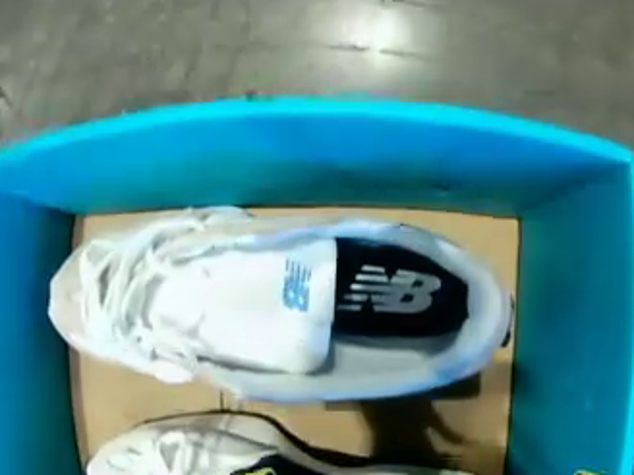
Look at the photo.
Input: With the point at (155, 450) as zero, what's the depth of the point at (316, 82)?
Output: roughly 0.966m
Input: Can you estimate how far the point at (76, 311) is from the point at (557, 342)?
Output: roughly 0.277m
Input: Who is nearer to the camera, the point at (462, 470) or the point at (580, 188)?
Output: the point at (580, 188)
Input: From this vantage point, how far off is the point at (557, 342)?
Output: roughly 0.194m
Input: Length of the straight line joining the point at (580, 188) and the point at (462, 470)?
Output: roughly 0.210m
